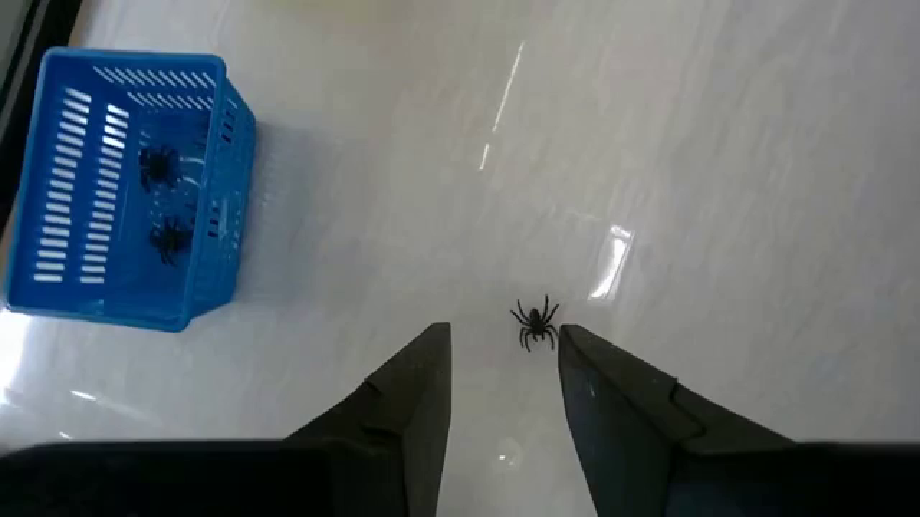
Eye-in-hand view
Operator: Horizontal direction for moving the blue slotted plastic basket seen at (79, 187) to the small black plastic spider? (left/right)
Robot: Right
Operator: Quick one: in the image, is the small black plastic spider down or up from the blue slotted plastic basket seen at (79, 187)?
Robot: Down
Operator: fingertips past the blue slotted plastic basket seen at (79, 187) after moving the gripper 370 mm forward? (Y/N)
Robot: Y
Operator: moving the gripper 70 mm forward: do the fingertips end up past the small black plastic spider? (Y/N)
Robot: N
